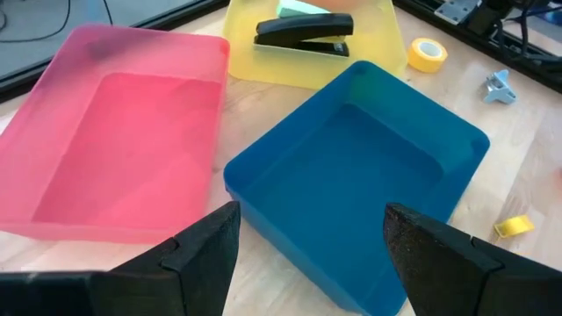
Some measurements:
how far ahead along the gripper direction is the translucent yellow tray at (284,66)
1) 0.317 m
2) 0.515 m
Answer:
1
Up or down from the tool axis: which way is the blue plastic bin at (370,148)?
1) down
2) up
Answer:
1
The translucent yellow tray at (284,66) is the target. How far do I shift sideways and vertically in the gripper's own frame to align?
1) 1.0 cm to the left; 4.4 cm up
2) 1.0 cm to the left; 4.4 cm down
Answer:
1
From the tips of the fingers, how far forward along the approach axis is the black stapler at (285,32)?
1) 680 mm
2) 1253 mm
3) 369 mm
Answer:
3
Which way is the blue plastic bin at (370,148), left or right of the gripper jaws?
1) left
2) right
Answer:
2
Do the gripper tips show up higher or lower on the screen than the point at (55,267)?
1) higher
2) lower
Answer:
1
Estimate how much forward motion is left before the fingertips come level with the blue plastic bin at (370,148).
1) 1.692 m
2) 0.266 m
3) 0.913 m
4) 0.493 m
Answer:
2
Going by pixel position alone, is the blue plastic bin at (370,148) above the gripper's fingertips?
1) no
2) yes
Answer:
2
